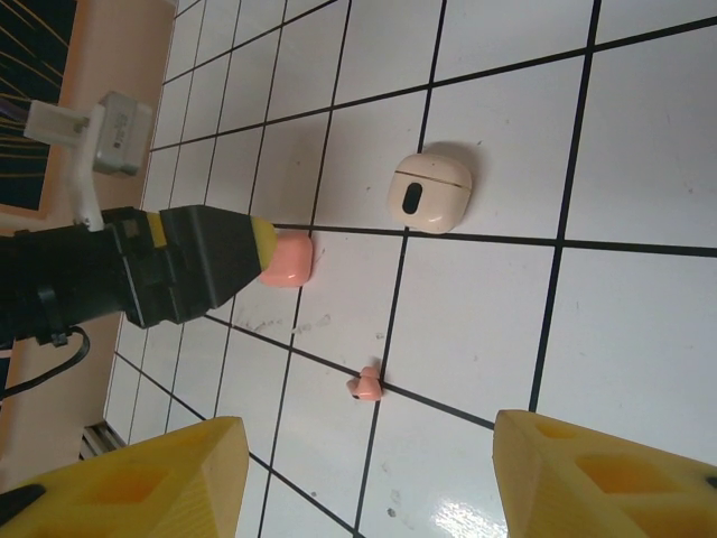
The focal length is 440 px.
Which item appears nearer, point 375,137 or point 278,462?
point 375,137

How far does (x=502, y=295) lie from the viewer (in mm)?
240

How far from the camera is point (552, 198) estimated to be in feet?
0.746

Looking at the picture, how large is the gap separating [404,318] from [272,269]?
0.400ft

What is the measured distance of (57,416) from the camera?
2.183 feet

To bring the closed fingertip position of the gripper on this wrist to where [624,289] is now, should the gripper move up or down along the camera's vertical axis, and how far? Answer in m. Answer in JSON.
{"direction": "up", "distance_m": 0.027}

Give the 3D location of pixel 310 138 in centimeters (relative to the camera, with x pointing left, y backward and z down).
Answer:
(4.0, -37.9, -11.6)

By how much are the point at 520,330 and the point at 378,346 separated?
9.9 cm

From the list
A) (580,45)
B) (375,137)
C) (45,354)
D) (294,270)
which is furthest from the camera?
(45,354)

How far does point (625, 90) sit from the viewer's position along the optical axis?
20.9 cm

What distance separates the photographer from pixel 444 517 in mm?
247

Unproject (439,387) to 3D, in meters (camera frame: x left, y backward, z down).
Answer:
(-0.048, -0.260, 0.067)

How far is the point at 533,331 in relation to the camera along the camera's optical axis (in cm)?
22.6

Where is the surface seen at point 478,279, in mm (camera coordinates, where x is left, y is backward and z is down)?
(-69, -251, 3)

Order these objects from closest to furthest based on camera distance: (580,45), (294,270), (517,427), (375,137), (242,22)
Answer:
(517,427), (580,45), (375,137), (294,270), (242,22)

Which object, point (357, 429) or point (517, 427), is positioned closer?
point (517, 427)

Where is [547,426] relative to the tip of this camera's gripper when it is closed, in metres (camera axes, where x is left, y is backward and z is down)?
(-0.032, 0.013, -0.007)

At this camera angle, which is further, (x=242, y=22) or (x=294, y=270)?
(x=242, y=22)

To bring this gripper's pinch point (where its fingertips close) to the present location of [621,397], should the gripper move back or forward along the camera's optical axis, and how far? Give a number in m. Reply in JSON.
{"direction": "forward", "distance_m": 0.102}

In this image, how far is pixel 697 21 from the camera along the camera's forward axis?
193 mm

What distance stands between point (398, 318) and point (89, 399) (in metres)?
0.626

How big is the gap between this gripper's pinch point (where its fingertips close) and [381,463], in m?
0.209

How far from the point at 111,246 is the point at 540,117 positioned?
242mm

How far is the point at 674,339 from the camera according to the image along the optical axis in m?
0.184

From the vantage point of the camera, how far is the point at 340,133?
35.3 centimetres

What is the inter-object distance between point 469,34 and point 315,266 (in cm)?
19.4

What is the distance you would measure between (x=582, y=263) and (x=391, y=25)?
22.9 centimetres
